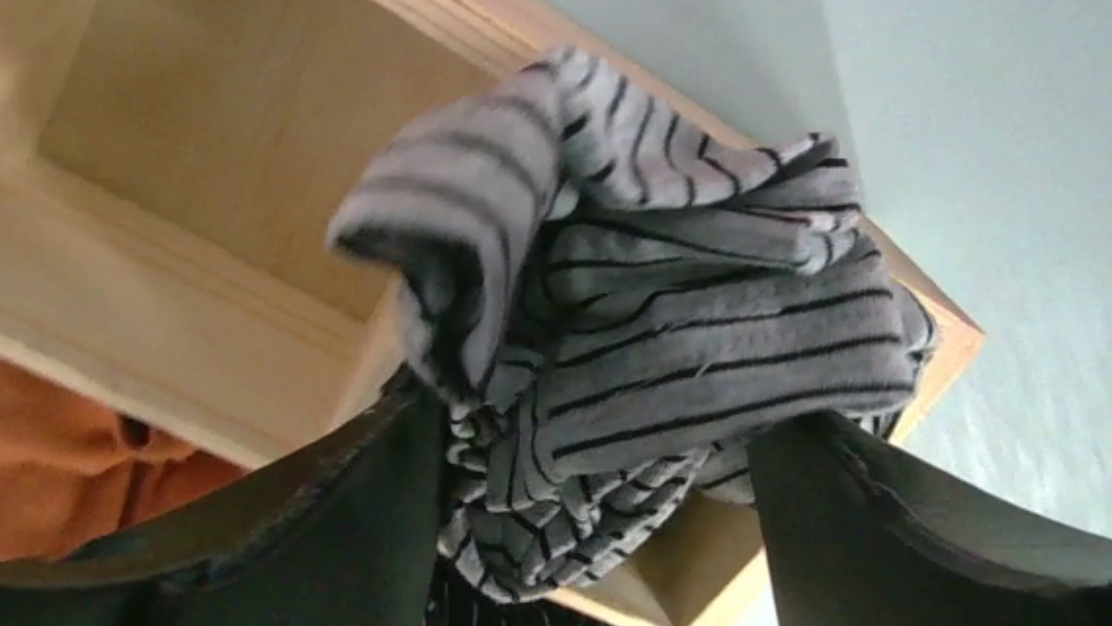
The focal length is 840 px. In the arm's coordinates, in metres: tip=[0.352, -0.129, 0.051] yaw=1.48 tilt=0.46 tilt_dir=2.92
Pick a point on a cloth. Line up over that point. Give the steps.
Cloth: pixel (657, 304)
Spot straight below the gripper: (589, 392)
Offset right in the picture ~ 0.010 m
Offset up in the picture ~ 0.025 m
Picture right, in the arm's axes = (cos(yaw), sin(yaw)) = (cos(1.48), sin(1.48)) = (0.091, 0.996)
Picture up, in the arm's axes = (-sin(yaw), cos(yaw)) = (-0.996, 0.091)
Move = offset right * picture right + offset up * picture up = 0.010 * (0.091, 0.996) + 0.025 * (-0.996, 0.091) = (-0.024, 0.012) m
Goal = tip + move = (0.352, -0.129) + (-0.024, 0.012) = (0.328, -0.117) m
Length of the move = sqrt((-0.024)**2 + 0.012**2) = 0.027 m
Lined up before moving (within 0.02 m)? 0.027 >= 0.02, so no
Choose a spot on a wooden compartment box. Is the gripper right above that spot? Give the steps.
Wooden compartment box: pixel (163, 20)
Spot straight below the gripper: (589, 392)
Offset right in the picture ~ -0.077 m
Offset up in the picture ~ 0.060 m
Picture right, in the arm's axes = (cos(yaw), sin(yaw)) = (cos(1.48), sin(1.48)) = (0.091, 0.996)
Picture up, in the arm's axes = (-sin(yaw), cos(yaw)) = (-0.996, 0.091)
Move = offset right * picture right + offset up * picture up = -0.077 * (0.091, 0.996) + 0.060 * (-0.996, 0.091) = (-0.067, -0.071) m
Goal = tip + move = (0.352, -0.129) + (-0.067, -0.071) = (0.285, -0.200) m
Length of the move = sqrt((-0.067)**2 + (-0.071)**2) = 0.098 m
Lined up (within 0.02 m)? 0.098 >= 0.02, so no
